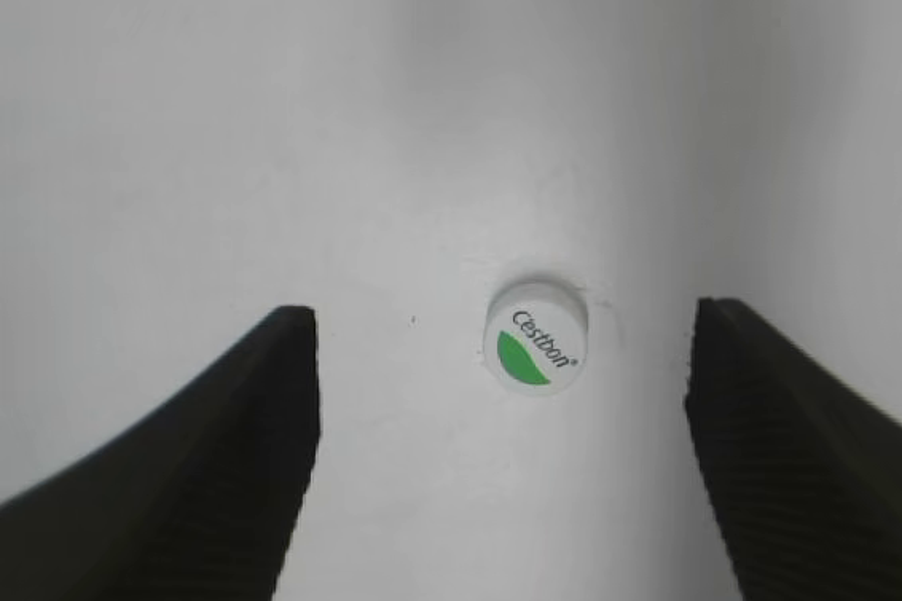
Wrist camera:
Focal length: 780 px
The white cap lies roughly 101 millimeters from the fingertips.
